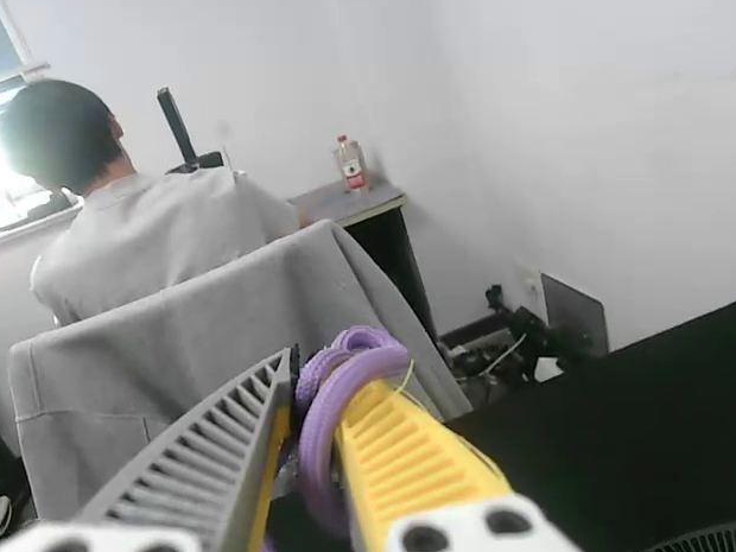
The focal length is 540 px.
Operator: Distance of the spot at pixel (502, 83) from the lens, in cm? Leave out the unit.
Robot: 149.4
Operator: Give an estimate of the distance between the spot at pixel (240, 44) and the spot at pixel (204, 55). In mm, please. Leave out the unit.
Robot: 137
